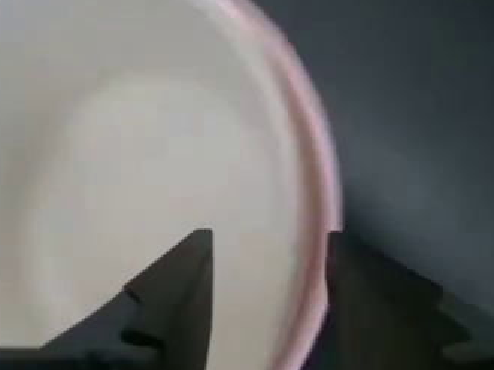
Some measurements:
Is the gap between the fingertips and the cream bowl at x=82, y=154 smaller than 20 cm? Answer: yes
